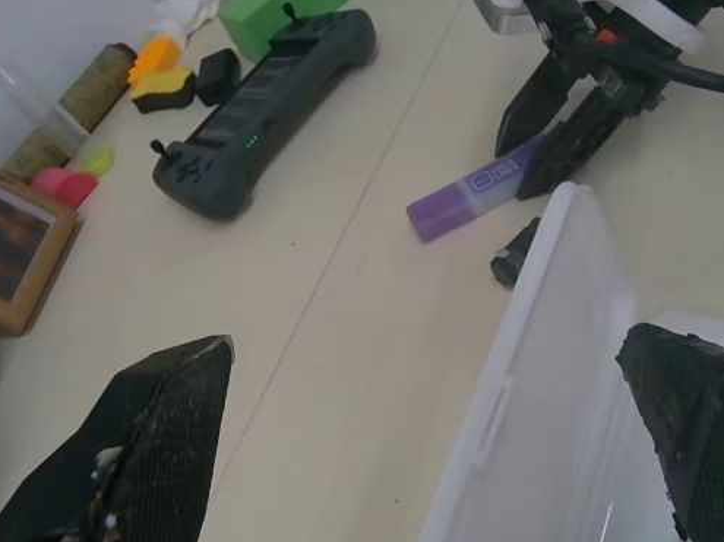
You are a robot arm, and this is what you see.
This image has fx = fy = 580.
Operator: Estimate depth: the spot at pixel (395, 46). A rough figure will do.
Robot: Approximately 52 centimetres.
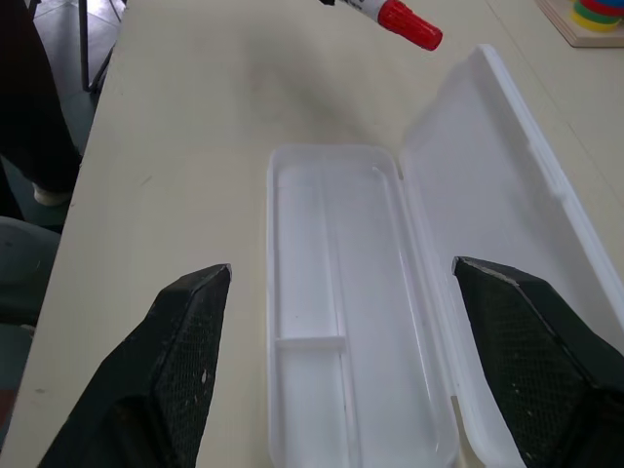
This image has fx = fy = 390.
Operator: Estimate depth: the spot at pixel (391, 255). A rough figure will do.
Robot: Approximately 25 centimetres.
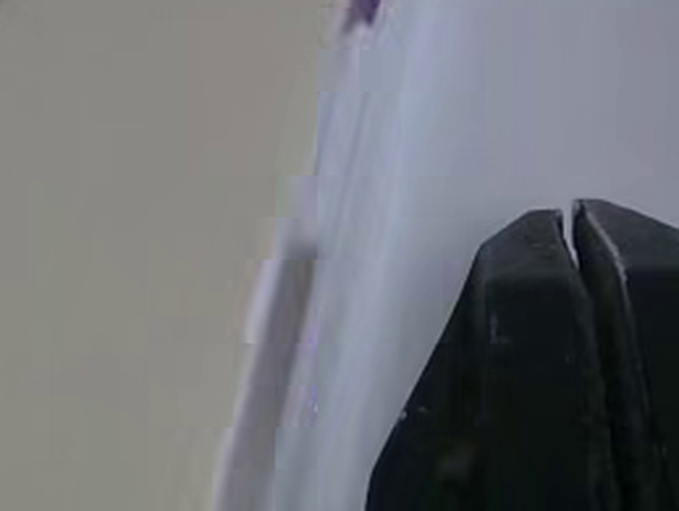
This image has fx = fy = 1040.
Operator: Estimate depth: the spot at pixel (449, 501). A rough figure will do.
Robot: Approximately 6 centimetres.
